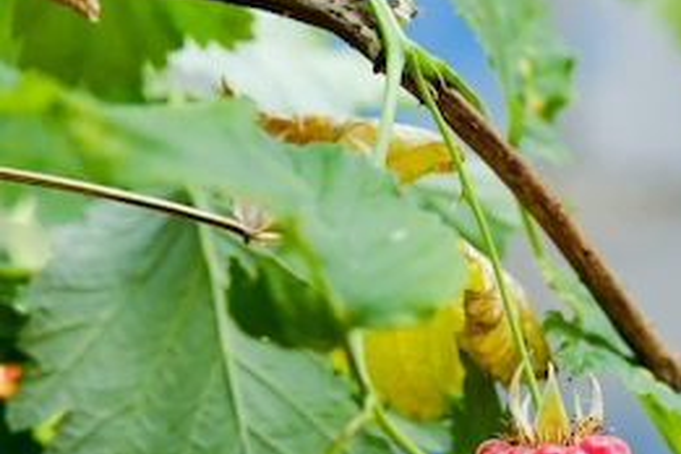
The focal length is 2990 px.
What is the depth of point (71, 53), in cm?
39.0
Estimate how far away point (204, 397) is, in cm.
38.4
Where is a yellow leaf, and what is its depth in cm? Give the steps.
Location: (361, 142)
Opposite edges: (262, 118), (452, 160)
Size in pixels = √((452 − 262)² + (160 − 118)²) = 195 px
Physical size ≈ 2.3 cm
Depth = focal length × physical size / size in pixels = 2990 × 2.3 / 195 = 35.3 cm
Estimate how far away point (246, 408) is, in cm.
38.3
